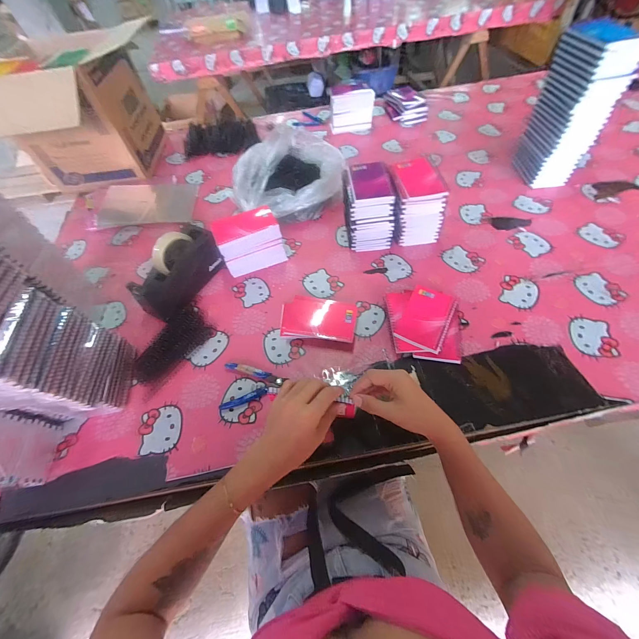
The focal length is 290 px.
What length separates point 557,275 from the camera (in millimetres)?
600

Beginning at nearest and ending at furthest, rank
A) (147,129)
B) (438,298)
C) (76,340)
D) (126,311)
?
(76,340) → (438,298) → (126,311) → (147,129)

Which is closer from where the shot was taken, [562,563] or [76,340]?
[76,340]

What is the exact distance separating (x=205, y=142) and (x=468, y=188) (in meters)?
0.86

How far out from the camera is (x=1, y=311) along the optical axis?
353mm

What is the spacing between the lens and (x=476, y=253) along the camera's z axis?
0.65m

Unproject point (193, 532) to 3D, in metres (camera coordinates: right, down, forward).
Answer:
(-0.148, 0.250, 0.338)

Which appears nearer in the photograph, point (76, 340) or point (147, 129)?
point (76, 340)

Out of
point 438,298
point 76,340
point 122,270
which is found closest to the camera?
point 76,340

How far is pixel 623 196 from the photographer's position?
0.72 meters

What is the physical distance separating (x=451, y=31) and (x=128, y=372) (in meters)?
2.54

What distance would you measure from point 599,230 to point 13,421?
1.17 meters

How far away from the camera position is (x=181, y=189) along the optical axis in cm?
99.4

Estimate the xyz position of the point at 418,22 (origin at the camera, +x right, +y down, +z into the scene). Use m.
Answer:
(0.593, -1.782, 1.727)

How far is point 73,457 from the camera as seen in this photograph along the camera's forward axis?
1.582 ft

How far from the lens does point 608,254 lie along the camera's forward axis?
0.63m

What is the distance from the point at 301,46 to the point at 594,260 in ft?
6.53

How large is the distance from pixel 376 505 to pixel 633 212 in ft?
2.92

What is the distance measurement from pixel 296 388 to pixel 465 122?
1133 mm

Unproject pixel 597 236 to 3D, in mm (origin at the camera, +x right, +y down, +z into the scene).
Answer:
(632, -187, 652)

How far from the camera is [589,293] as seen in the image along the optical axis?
1.895 ft

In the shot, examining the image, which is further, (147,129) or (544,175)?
(147,129)

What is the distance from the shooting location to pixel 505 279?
1.999 feet
